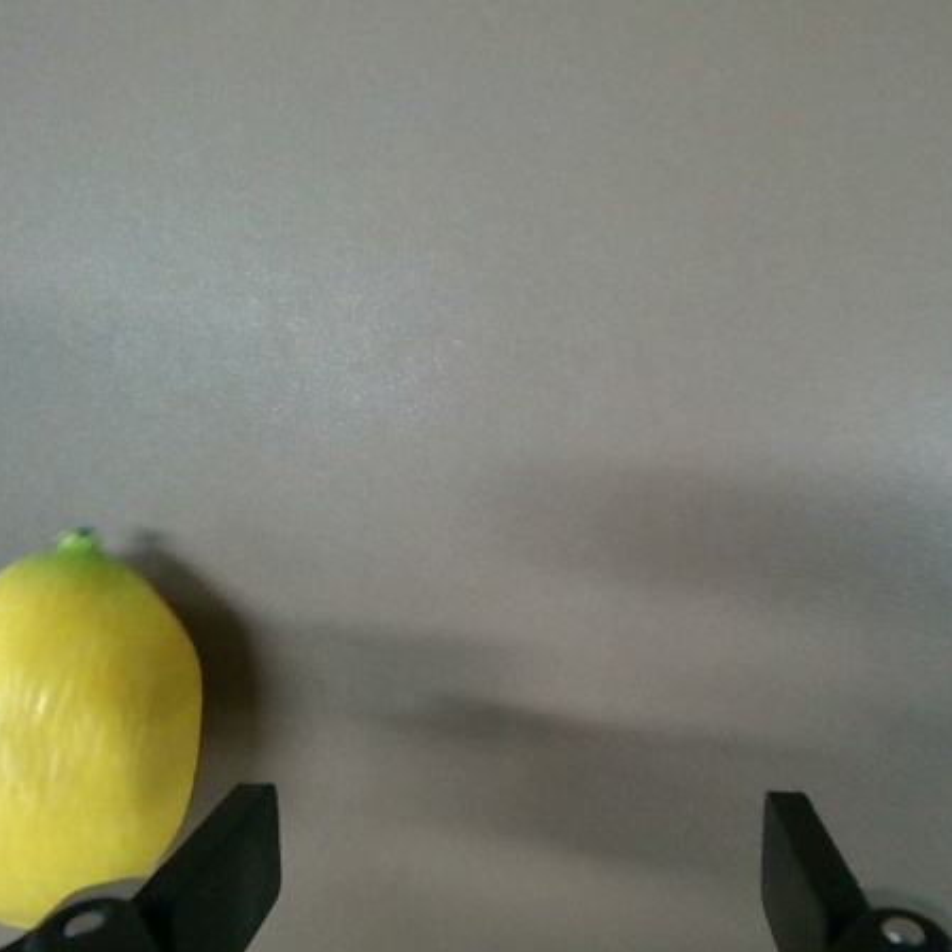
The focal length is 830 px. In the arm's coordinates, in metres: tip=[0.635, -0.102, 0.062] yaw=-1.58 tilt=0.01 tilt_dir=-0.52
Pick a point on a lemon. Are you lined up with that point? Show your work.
Lemon: at (43, 734)
Where the gripper would land: (536, 723)
Offset right in the image ≈ -0.102 m
Offset up in the image ≈ 0.018 m
Image right, in the arm's axes = (cos(yaw), sin(yaw)) = (cos(-1.58), sin(-1.58)) = (-0.009, -1.000)
Image up, in the arm's axes = (-sin(yaw), cos(yaw)) = (1.000, -0.009)
Move = offset right × image right + offset up × image up = -0.102 × (-0.009, -1.000) + 0.018 × (1.000, -0.009) = (0.019, 0.102) m
Goal = tip + move = (0.635, -0.102) + (0.019, 0.102) = (0.654, 0.000) m
Length of the move = √(0.019² + 0.102²) = 0.104 m
Lined up (within 0.02 m)? 0.104 ≥ 0.02, so no
